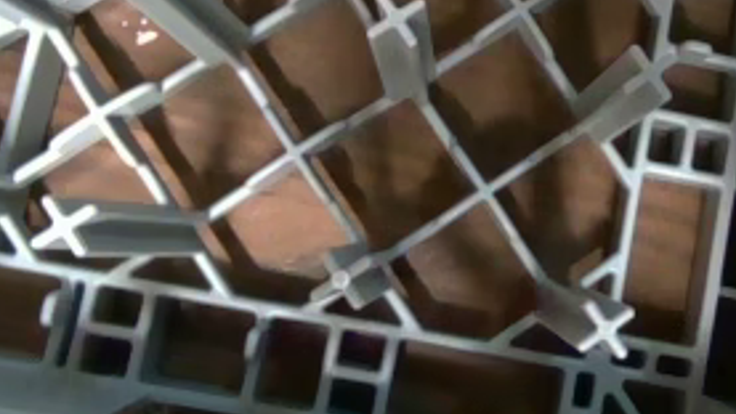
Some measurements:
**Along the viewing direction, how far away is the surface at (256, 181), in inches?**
about 10.1 in

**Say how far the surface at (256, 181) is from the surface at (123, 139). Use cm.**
about 4.0 cm

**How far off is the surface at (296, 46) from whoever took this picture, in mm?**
about 266 mm

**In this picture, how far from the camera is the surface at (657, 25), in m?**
about 0.246 m

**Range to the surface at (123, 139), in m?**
about 0.265 m

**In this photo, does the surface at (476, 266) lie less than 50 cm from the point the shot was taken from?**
yes

